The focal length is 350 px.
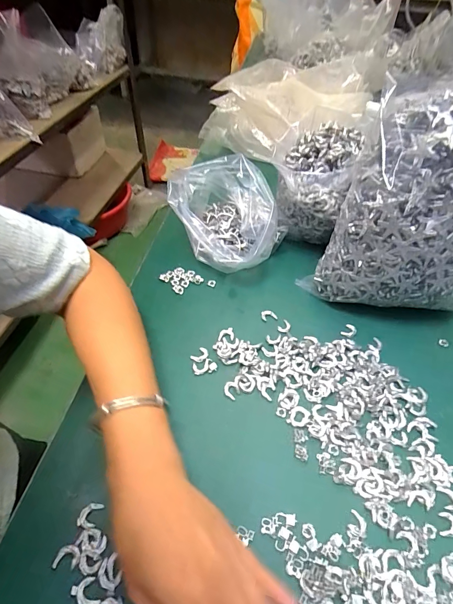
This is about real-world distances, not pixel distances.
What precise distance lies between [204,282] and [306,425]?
21.9 cm

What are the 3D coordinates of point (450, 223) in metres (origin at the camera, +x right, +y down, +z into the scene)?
(0.211, -0.074, 0.334)

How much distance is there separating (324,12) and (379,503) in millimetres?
1278

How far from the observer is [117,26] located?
1.34 meters

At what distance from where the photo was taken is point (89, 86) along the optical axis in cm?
123.2

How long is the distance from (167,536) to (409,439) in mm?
247

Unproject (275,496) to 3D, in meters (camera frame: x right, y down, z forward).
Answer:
(0.041, 0.165, 0.299)

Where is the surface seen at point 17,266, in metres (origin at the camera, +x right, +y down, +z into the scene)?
(-0.161, -0.027, 0.272)

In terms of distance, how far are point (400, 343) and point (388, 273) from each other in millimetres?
94

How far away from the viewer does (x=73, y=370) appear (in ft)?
3.92

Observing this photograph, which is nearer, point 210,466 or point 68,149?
point 210,466

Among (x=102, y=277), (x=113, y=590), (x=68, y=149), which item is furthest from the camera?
(x=68, y=149)

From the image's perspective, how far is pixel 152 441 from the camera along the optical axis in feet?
0.84

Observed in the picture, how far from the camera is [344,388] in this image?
0.37m

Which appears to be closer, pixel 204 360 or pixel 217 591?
pixel 217 591

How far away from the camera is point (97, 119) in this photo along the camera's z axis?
164.8 centimetres

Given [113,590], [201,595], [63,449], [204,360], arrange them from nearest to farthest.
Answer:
[201,595] → [113,590] → [63,449] → [204,360]

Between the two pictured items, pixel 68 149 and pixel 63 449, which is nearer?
pixel 63 449

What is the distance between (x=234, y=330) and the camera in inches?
16.31

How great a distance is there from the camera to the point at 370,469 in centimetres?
31.4

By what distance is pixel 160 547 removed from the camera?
20.6 cm

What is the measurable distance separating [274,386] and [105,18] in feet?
5.12

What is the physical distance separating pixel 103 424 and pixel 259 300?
253mm
